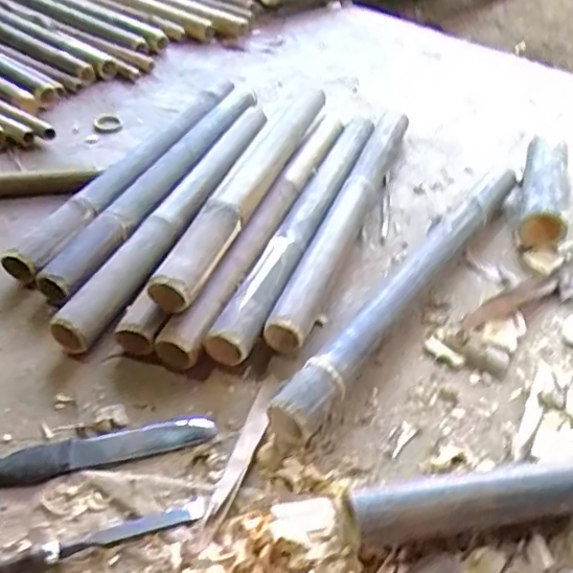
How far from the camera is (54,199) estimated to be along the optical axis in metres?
0.974

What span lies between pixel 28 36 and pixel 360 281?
860 mm

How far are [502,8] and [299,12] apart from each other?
96.7 centimetres

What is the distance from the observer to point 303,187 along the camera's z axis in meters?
0.980

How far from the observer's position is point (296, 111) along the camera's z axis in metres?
1.130

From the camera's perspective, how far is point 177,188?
0.959 metres

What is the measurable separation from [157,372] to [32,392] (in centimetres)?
14.6

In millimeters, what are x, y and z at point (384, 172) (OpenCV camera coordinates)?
(173, -203, 1086)

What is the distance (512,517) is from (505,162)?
75.3 centimetres

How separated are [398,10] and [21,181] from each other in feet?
5.152

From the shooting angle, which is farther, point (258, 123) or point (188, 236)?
point (258, 123)

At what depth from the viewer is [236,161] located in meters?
1.002

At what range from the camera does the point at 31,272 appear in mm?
831

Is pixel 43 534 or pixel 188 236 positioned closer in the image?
pixel 43 534

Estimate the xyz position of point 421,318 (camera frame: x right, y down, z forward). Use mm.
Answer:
(185, 43, 837)

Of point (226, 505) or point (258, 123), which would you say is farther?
point (258, 123)

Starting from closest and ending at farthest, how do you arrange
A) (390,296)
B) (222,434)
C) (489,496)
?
1. (489,496)
2. (222,434)
3. (390,296)

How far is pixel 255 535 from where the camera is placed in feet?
1.925

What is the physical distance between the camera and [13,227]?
3.098ft

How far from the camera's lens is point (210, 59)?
4.535ft

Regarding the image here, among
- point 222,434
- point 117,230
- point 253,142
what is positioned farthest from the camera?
point 253,142

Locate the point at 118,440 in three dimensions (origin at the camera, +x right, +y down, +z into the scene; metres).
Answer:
(-0.186, 0.171, 0.681)

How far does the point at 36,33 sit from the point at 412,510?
1.199m
